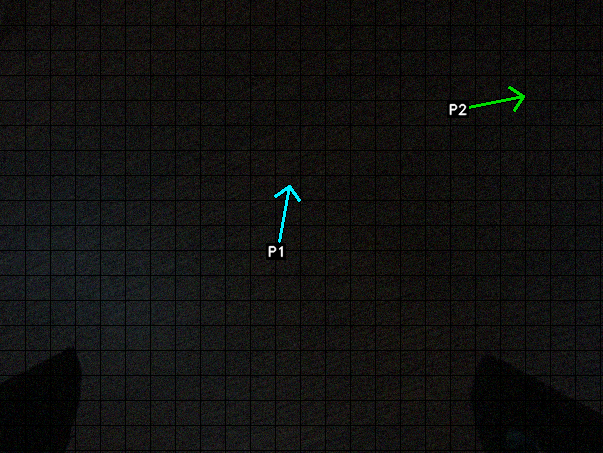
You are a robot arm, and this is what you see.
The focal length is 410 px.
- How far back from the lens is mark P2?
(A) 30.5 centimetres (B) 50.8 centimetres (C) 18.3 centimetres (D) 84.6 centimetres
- (C) 18.3 centimetres
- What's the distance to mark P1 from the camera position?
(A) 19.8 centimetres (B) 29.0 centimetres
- (A) 19.8 centimetres
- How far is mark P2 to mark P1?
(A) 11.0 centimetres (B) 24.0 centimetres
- (A) 11.0 centimetres
